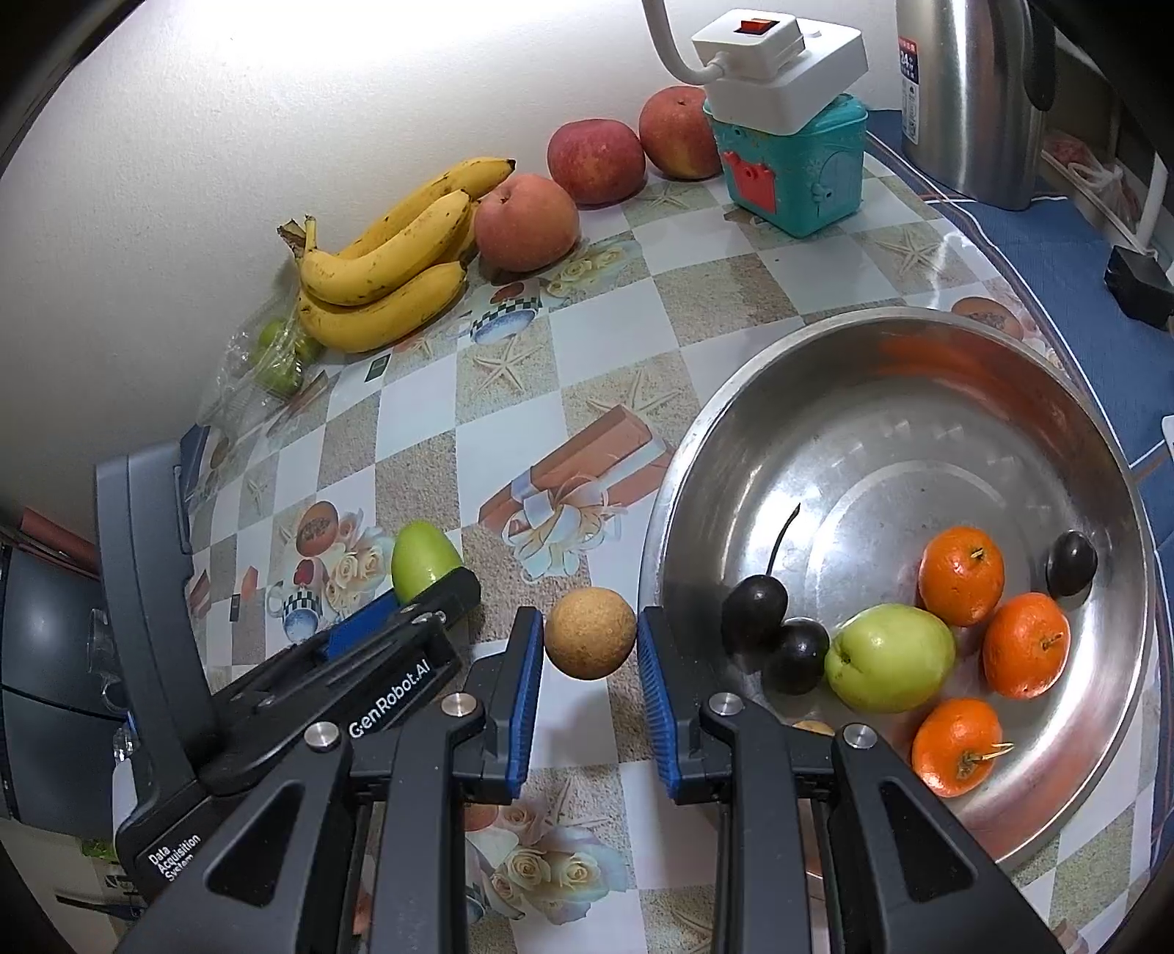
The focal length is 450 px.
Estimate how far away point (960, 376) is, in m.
0.146
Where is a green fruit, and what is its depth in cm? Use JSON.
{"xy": [891, 658], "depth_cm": 10.9}
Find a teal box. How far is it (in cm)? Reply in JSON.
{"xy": [796, 171], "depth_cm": 17.3}
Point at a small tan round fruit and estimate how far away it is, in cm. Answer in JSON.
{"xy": [590, 632], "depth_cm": 11.5}
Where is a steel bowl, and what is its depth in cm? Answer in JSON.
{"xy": [953, 380], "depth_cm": 14.9}
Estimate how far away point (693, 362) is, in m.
0.212
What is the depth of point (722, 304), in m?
0.218
